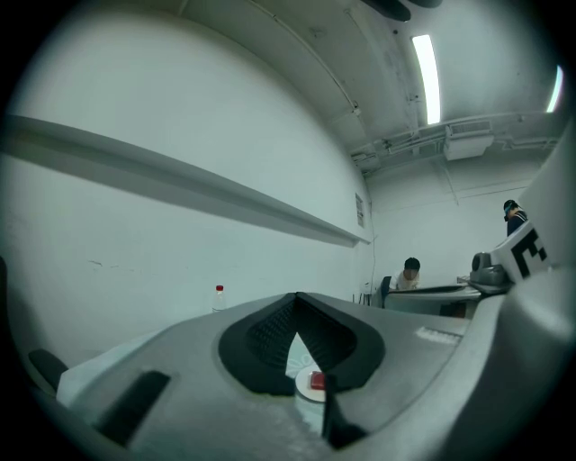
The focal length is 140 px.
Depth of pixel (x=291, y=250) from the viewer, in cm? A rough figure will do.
As far as I can tell, pixel (x=291, y=250) is 112cm from the camera.
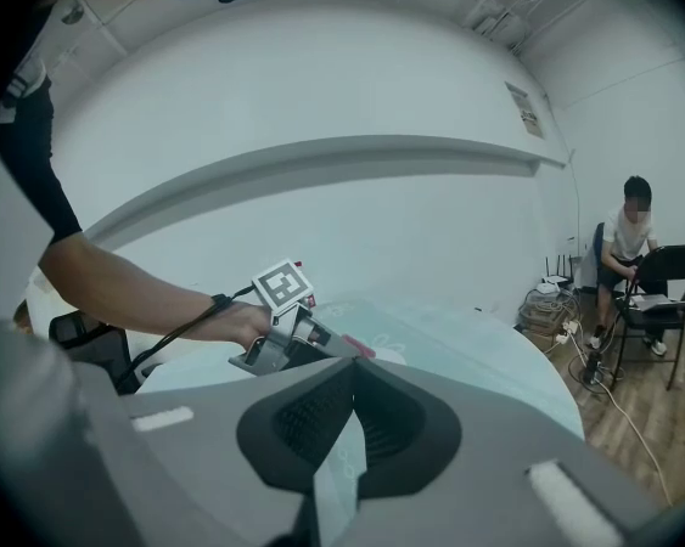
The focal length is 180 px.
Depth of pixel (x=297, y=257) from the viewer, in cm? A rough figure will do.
As far as I can tell, pixel (x=297, y=257) is 90cm from the camera.
